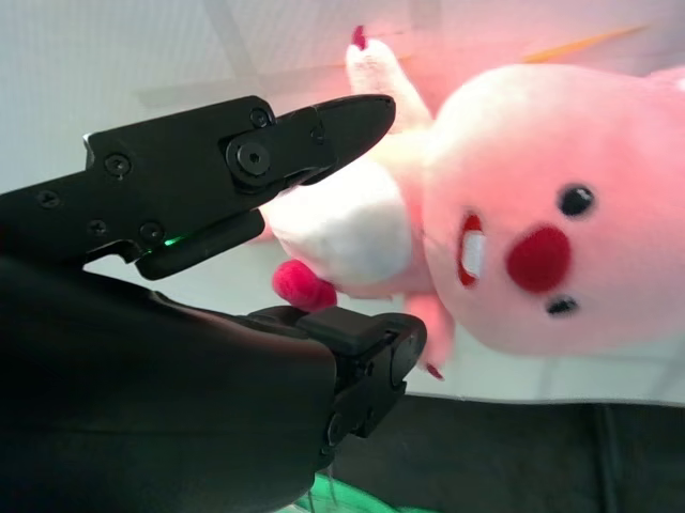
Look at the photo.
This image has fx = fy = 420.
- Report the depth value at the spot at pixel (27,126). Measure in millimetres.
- The spot at pixel (27,126) sits about 255 millimetres away.
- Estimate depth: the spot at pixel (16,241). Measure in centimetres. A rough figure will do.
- I'd say 6 centimetres.
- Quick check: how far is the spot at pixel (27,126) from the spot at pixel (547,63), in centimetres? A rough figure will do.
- approx 29 centimetres
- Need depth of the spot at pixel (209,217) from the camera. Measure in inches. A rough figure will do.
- Depth: 3 inches.
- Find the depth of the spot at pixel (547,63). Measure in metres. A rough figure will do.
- About 0.17 metres from the camera.
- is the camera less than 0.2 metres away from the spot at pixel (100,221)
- Yes.
